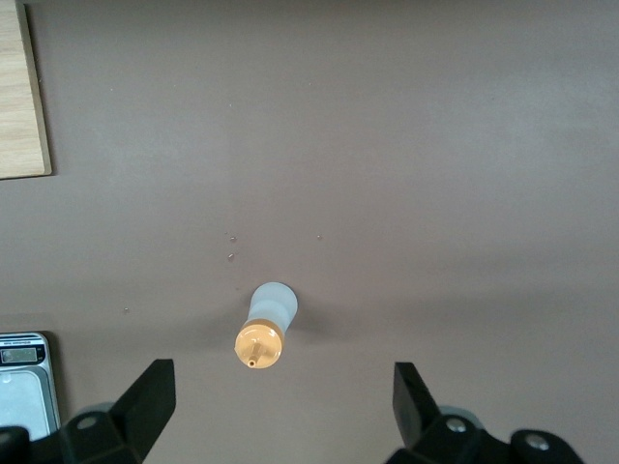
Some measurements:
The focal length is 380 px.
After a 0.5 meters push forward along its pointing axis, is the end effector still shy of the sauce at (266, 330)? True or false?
False
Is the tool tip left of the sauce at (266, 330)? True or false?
False
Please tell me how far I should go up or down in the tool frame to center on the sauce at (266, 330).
Down: 0.076 meters
